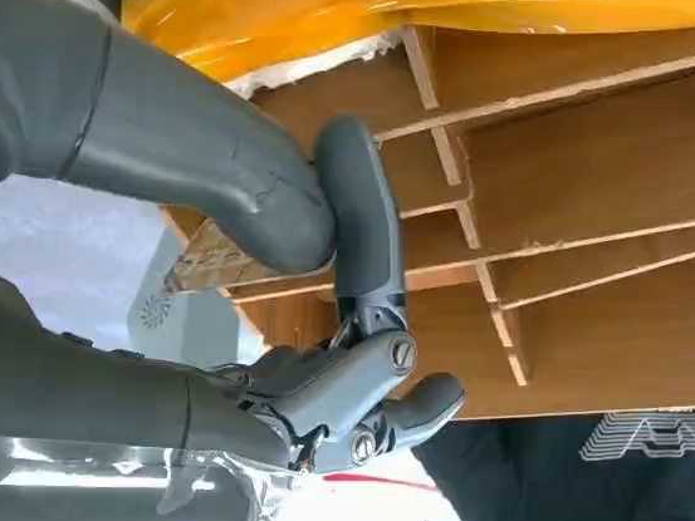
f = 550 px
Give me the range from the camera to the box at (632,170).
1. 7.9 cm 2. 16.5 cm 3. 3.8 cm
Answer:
2.
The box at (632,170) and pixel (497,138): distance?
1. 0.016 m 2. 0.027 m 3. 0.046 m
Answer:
3.
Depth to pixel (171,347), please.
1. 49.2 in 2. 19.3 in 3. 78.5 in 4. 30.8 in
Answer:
1.
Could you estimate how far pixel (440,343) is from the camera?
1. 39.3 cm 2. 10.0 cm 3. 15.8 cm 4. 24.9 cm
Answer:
4.
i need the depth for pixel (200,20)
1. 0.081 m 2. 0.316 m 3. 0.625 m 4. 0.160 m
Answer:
4.
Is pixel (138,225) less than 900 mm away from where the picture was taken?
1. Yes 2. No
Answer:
2.
